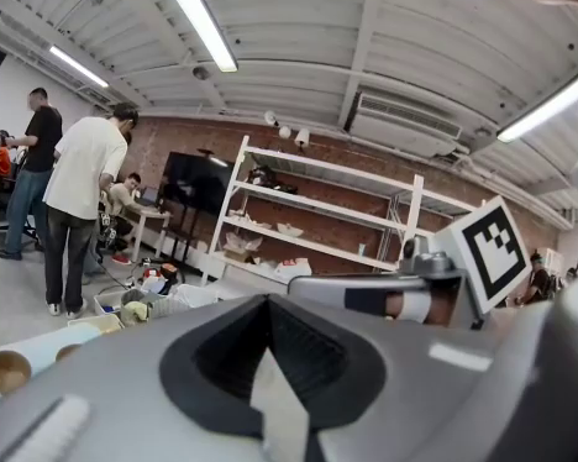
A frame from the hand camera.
The point at 395,261 appears at a camera distance of 2.4 m.
Comparing the point at 122,199 and the point at 151,189, the more distant object is the point at 151,189.
The depth of the point at 353,131 is 2.2 m.
Looking at the point at 192,42 and the point at 320,111, the camera sits closer to the point at 192,42.
The camera sees the point at 272,213 at a depth of 2.5 m.
The estimated distance from the point at 353,131 to the point at 272,213 is 1.6 m.
